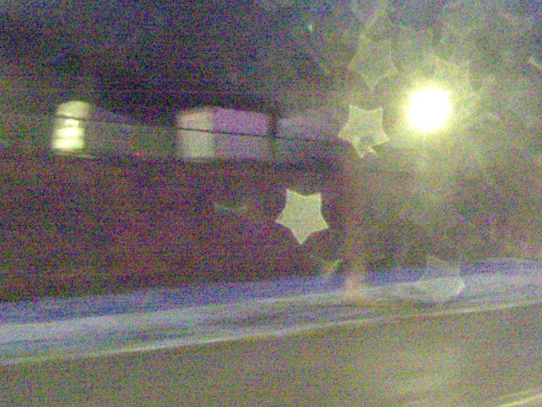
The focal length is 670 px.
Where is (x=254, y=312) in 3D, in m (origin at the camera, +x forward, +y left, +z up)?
(10.73, 0.23, -1.66)

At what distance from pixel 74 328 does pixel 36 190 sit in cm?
834

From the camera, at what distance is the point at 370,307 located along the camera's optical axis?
1051 centimetres

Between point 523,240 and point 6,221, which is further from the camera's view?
point 523,240

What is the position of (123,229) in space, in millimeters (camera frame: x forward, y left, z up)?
(18846, 3928, -663)

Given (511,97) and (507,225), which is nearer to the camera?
(507,225)

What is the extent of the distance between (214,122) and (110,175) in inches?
313

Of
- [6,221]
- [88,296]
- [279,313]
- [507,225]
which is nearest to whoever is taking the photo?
[279,313]

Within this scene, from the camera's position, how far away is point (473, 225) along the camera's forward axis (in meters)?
27.2

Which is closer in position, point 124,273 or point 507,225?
point 124,273

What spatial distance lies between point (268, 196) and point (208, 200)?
2640mm

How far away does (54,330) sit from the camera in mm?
9604

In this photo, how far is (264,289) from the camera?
15.4 m

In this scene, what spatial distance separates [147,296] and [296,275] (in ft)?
20.1

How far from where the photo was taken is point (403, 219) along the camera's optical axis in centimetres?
2847

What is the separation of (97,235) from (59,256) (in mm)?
1136

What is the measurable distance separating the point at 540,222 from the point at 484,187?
2876 millimetres

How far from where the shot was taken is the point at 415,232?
2902 centimetres

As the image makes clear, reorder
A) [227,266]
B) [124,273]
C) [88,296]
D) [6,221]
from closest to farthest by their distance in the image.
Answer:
[88,296] < [6,221] < [124,273] < [227,266]

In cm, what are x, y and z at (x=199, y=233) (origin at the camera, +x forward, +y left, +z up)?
(2068, 210, -88)

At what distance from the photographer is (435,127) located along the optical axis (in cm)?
3131

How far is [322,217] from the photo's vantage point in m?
24.8

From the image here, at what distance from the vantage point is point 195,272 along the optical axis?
66.6 ft
